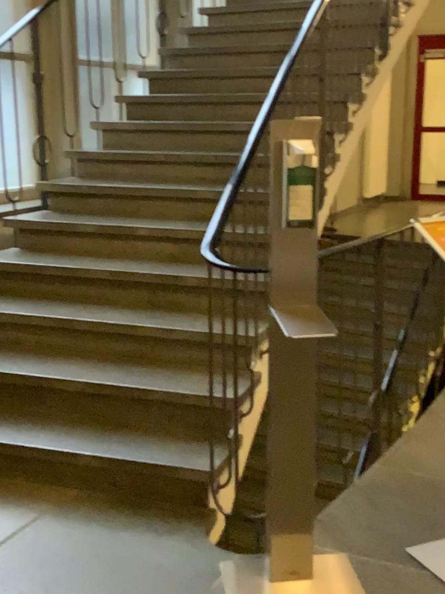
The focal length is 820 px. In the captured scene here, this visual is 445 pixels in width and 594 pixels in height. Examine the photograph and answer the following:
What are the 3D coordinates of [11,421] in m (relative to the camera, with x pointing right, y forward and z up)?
(-0.84, 3.28, -0.49)

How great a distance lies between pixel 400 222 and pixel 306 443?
1.34 m

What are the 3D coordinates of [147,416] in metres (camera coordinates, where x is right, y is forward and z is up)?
(-0.29, 3.22, -0.47)

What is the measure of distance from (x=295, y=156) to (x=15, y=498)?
5.37ft

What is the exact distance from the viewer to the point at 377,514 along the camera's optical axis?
2844mm

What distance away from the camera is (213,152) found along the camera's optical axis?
4.58m

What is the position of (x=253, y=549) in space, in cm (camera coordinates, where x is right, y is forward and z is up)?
(10, 273, -83)

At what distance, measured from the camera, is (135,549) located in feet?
8.65

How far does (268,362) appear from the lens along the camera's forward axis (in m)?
2.35

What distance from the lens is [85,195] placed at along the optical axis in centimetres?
456

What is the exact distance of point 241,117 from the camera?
15.4 ft

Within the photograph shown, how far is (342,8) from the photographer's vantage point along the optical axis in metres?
4.60

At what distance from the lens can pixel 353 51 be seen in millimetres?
4590

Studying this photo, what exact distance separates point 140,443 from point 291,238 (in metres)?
1.22

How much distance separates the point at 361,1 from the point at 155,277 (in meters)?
2.08

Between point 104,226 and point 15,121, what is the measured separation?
0.77 meters

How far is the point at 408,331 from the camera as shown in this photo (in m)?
3.48
